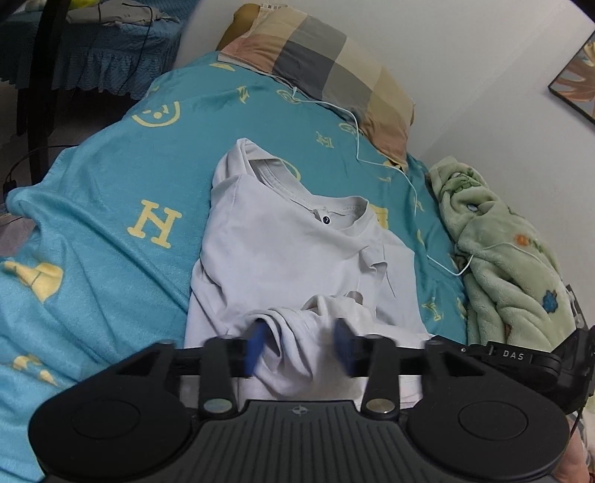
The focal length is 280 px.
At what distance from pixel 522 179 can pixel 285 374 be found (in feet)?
3.884

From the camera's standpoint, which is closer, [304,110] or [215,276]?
[215,276]

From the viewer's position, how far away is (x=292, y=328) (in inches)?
5.41

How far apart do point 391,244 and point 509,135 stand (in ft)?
3.530

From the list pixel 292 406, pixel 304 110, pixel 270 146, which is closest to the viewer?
pixel 292 406

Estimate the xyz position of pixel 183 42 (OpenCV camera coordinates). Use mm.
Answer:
(-485, -899, 812)

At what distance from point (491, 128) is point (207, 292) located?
1.395 meters

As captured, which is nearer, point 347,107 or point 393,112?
point 347,107

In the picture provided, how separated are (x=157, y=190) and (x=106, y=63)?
2.257ft

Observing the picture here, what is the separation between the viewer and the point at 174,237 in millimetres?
229

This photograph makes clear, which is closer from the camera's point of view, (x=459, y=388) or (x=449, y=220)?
(x=459, y=388)

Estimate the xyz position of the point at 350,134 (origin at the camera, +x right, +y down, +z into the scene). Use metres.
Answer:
(0.142, -0.349, 0.712)

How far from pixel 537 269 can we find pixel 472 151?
0.880 m

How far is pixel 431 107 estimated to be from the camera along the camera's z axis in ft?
3.639

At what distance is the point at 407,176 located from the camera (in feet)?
2.797

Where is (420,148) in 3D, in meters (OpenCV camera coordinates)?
(0.643, -0.594, 1.300)

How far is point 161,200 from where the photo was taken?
0.244 metres

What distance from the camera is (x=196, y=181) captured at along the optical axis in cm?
28.7

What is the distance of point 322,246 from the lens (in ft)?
0.893

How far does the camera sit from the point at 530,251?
0.476 m

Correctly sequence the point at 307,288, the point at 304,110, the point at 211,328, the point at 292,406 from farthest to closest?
the point at 304,110 > the point at 307,288 > the point at 211,328 > the point at 292,406

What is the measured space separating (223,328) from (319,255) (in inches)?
4.88

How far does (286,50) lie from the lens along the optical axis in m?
0.672
